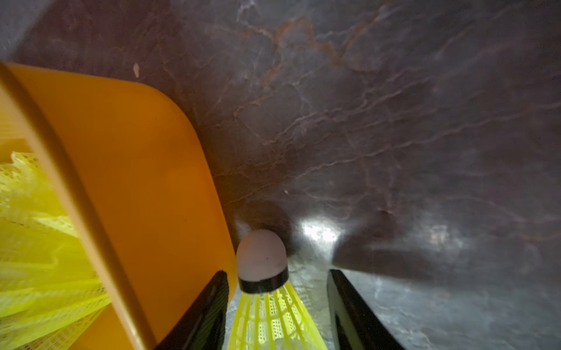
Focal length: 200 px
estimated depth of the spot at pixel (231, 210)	12 cm.
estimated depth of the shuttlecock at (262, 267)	9 cm.
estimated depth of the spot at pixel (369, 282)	10 cm.
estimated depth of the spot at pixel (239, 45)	9 cm.
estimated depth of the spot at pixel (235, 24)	9 cm.
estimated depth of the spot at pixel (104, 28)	12 cm.
